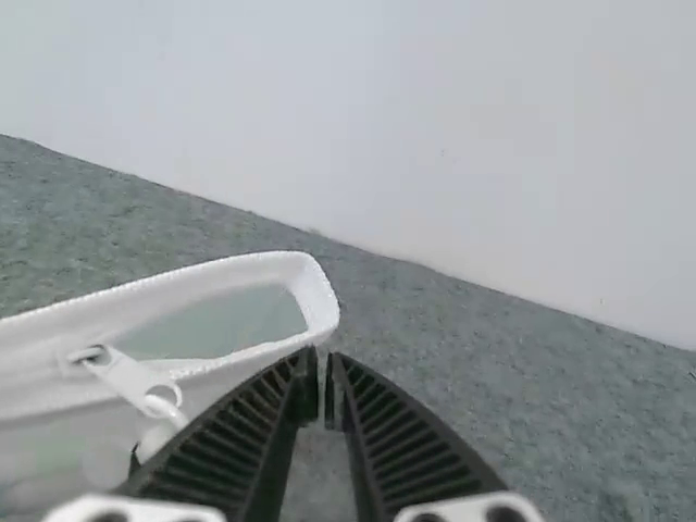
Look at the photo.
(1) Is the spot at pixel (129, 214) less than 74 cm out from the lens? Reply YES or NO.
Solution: YES
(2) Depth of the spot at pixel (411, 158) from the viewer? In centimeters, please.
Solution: Roughly 46.2 cm
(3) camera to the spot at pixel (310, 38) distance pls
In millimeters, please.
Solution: Roughly 420 mm
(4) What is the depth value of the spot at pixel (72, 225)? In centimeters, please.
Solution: Roughly 41.5 cm
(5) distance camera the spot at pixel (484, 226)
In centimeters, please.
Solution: Roughly 48.6 cm
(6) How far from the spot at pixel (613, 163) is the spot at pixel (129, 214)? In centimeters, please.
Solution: Roughly 42.9 cm
